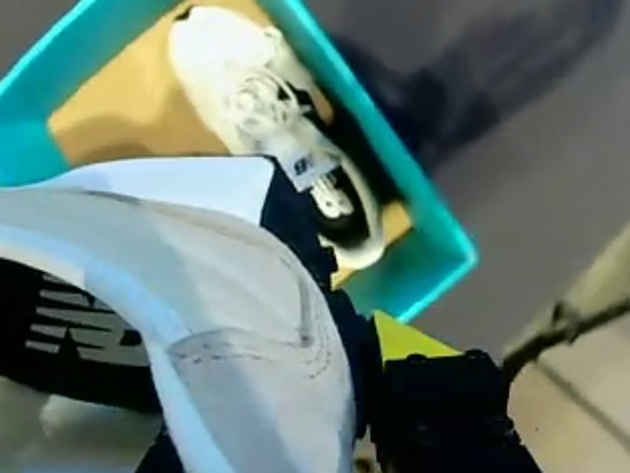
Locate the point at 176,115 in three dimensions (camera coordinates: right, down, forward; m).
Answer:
(-0.149, -0.123, 0.423)

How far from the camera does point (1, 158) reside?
31.3 cm

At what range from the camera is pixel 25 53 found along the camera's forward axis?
1.283 ft

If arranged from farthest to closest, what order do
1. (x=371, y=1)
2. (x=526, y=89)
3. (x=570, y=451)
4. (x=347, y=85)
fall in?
(x=570, y=451) > (x=526, y=89) > (x=371, y=1) > (x=347, y=85)

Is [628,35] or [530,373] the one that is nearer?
[628,35]

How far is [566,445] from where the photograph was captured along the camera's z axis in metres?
1.01

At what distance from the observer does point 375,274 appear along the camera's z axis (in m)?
0.45

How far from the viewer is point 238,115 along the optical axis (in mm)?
346

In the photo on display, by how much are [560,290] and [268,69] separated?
0.49 meters

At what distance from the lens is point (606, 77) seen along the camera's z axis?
0.46 m

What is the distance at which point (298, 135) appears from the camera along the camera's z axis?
0.34 m

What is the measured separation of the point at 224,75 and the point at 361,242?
0.616ft

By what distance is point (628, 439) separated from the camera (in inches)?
32.74

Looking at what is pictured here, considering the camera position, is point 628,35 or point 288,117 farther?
point 628,35

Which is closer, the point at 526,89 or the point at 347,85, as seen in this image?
the point at 347,85

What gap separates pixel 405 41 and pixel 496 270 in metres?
0.31

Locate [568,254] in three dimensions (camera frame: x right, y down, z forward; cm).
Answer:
(35.0, 4.0, 52.1)

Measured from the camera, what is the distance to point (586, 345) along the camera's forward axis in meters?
1.30

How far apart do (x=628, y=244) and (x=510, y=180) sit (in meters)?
1.41

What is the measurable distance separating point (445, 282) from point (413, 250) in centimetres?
8.9

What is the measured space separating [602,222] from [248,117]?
0.51m

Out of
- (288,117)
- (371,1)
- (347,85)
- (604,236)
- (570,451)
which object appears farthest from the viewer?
(570,451)

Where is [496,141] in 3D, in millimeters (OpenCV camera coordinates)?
(216, -107, 466)
